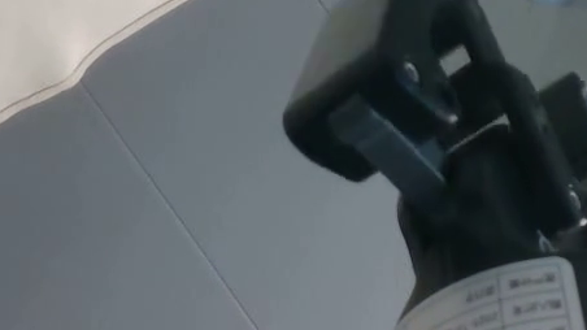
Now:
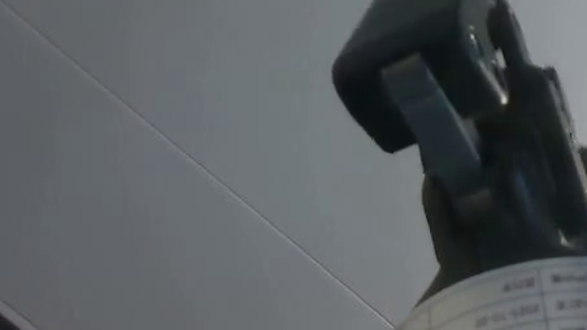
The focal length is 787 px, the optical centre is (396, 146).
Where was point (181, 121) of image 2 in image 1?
[236, 259]
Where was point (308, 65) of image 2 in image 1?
[373, 232]
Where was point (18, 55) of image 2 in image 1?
[100, 162]
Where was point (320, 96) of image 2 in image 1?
[376, 264]
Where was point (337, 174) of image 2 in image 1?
out of view
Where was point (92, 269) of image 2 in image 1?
out of view
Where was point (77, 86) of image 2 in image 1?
[146, 203]
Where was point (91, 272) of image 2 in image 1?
out of view
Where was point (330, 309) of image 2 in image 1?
out of view
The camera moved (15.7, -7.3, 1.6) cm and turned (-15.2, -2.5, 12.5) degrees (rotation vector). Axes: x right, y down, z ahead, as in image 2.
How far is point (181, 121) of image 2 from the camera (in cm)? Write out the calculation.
In image 1: (236, 259)
Lens distortion: small
Without the rotation = (236, 259) rotated by (15.2, 2.5, -12.5) degrees = (278, 78)
Shift in x = 278 - 181 = 97 px
Pixels from centre = 278 - 396 = -118 px
Depth = (focal length · move right - pixels from centre · move ahead) / shift = (787 · 15.7 - (-118) · 1.6) / 97 = (12355.9 - (-188.8)) / 97 = 12544.7 / 97 = 129.3 cm
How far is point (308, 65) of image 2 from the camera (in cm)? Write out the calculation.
In image 1: (373, 232)
Lens distortion: small
Without the rotation = (373, 232) rotated by (15.2, 2.5, -12.5) degrees = (404, 23)
Shift in x = 404 - 308 = 96 px
Pixels from centre = 404 - 396 = 8 px
Depth = (focal length · move right - pixels from centre · move ahead) / shift = (787 · 15.7 - 8 · 1.6) / 96 = (12355.9 - 12.8) / 96 = 12343.1 / 96 = 128.6 cm
